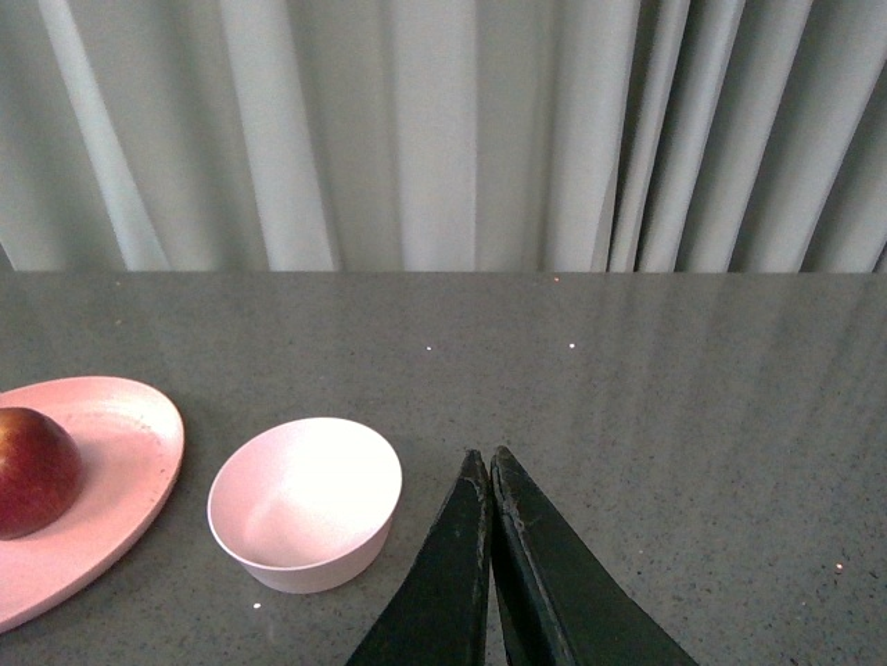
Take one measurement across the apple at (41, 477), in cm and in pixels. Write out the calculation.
Actual size ~ 7.5 cm
Edges: (41, 412), (41, 527)
Size in pixels = 527 - 412 = 115 px
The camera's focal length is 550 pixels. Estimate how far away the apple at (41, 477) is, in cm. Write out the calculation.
Distance from the camera = focal length * actual size / size in pixels = 550 * 7.5 / 115 = 35.9 cm
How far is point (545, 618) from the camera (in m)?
0.065
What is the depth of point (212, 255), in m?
0.700
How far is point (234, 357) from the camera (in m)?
0.539
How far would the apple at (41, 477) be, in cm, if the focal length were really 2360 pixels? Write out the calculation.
Distance from the camera = focal length * actual size / size in pixels = 2360 * 7.5 / 115 = 153.9 cm
